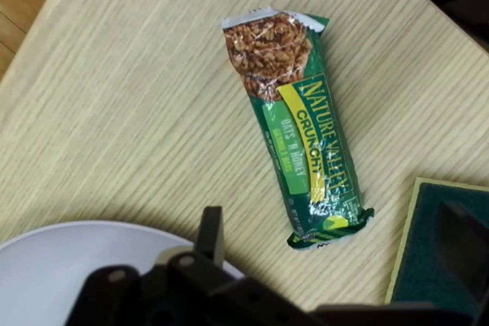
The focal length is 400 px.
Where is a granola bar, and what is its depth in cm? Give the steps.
Pixel: (304, 131)
Edge pixels: (270, 8), (329, 242)
Size in pixels = sqrt((329 - 270)^2 + (242 - 8)^2) = 241 px
True size: about 13.1 cm
Depth = focal length * true size / size in pixels = 400 * 13.1 / 241 = 21.7 cm
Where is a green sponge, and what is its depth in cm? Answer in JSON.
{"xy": [419, 245], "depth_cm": 22.9}
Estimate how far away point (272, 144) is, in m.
0.22
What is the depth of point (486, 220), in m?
0.22
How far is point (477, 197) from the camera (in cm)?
22.2
